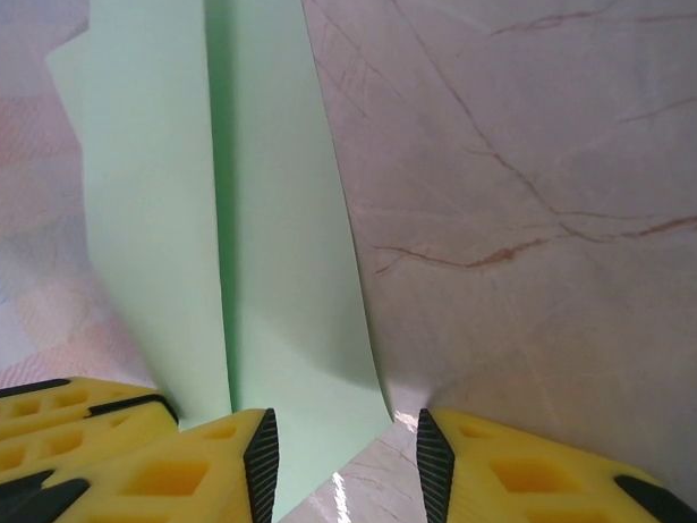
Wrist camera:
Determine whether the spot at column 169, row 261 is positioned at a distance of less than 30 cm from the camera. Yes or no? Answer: Yes
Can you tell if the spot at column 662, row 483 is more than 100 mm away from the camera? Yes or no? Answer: No
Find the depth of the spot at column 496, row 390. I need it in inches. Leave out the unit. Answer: 3.1
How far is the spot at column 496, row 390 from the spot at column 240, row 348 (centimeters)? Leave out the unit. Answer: 7.4
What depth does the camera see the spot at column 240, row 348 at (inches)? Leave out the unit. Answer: 5.0
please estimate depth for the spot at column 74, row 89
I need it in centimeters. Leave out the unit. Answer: 12.7
